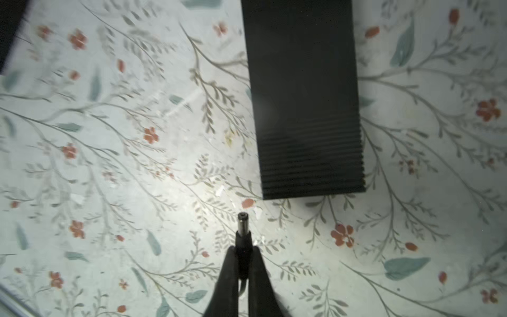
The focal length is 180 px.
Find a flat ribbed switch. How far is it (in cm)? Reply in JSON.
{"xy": [301, 110], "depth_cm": 11.3}
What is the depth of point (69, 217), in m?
0.18
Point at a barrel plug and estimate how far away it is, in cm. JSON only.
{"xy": [243, 228], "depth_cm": 7.9}
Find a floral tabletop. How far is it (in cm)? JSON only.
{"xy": [109, 164], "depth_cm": 16.7}
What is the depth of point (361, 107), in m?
0.13
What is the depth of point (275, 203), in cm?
14.8
